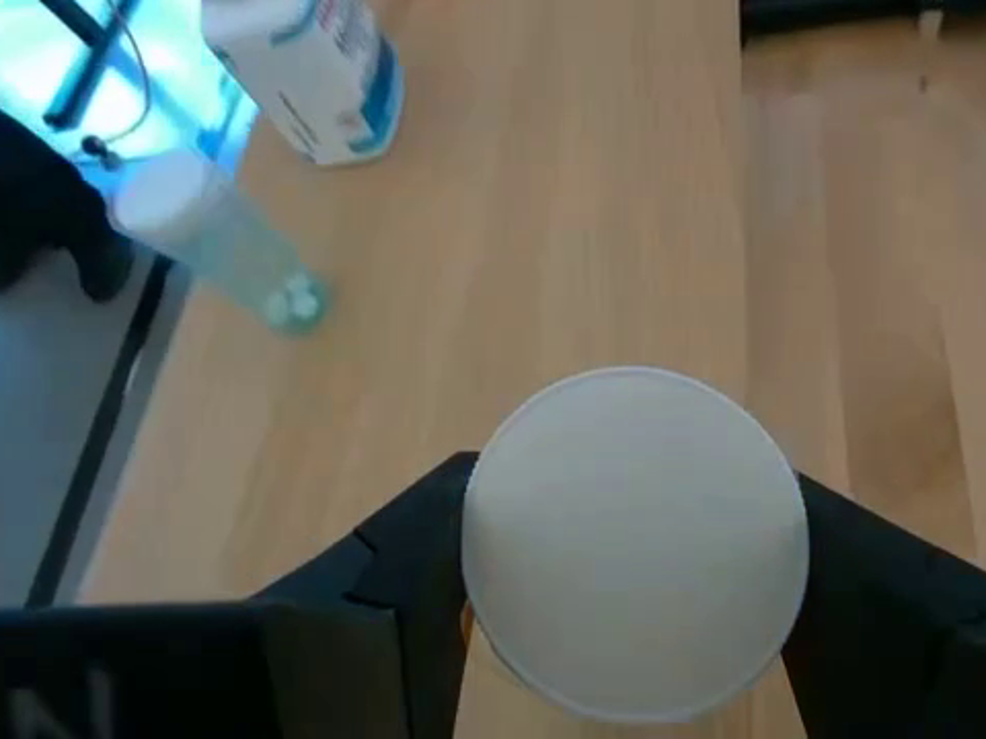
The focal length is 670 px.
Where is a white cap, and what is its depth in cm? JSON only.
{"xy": [637, 534], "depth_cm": 8.6}
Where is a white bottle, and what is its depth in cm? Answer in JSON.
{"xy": [305, 52], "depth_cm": 20.9}
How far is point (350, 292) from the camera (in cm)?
22.2
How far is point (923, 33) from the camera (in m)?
0.39
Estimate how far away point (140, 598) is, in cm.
19.2
